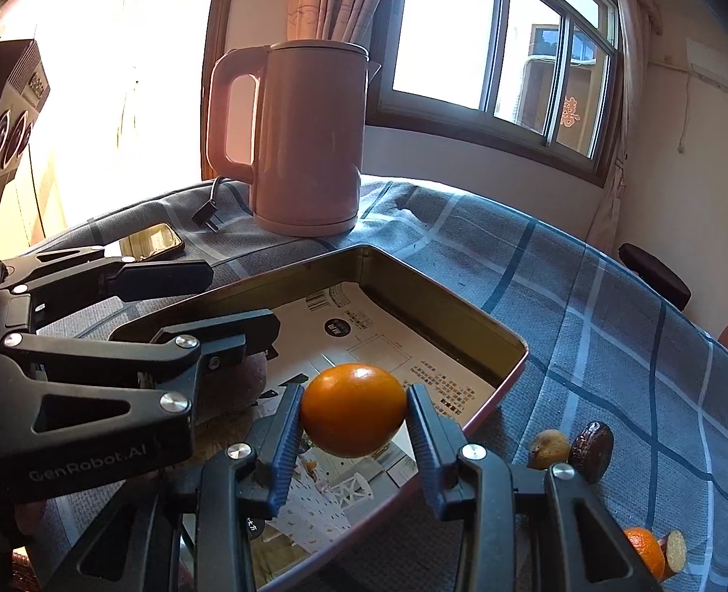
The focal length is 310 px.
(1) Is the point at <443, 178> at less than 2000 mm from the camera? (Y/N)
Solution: Y.
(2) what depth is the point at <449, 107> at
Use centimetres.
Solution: I'd say 110.7 cm.
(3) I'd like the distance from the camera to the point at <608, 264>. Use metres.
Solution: Depth: 0.293 m.
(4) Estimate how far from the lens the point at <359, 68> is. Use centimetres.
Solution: Depth: 27.8 cm.
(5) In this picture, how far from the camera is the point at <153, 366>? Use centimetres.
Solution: Roughly 7.2 cm.
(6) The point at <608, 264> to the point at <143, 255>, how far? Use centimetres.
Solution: approx 53.3 cm
